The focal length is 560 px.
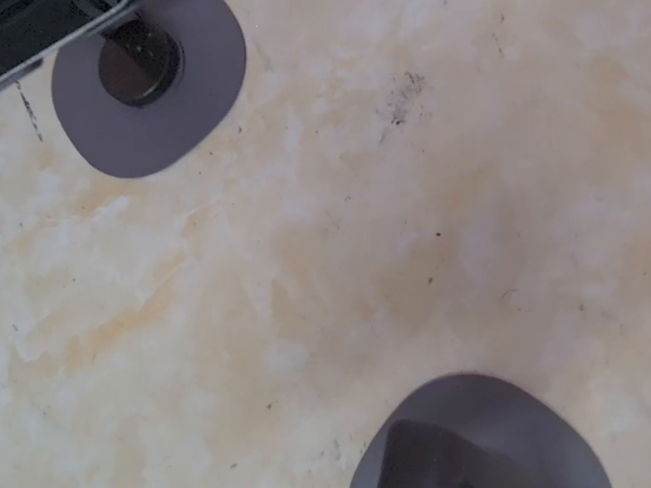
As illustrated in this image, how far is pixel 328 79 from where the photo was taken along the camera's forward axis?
0.739 feet

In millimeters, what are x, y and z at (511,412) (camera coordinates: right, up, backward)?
(63, -53, -178)

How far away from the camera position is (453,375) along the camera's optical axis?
7.35 inches

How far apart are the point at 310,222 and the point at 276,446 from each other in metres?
0.077

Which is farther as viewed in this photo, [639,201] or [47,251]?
[47,251]

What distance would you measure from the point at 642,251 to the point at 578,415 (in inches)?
2.20

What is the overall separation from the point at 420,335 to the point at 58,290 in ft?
0.484

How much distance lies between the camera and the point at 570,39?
0.199 m

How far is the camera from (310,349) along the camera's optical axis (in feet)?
0.669

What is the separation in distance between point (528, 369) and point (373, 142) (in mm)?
97

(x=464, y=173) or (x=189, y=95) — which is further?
(x=189, y=95)

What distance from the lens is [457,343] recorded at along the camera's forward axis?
0.188 metres

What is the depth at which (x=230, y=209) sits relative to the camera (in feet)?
0.740

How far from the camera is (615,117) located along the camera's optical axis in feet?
0.617

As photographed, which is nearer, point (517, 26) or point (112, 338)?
point (517, 26)

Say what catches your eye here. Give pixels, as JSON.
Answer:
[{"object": "empty stand", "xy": [507, 471]}]

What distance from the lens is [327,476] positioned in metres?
0.193

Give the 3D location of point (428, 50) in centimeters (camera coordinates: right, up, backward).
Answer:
(4.2, 6.9, -21.5)
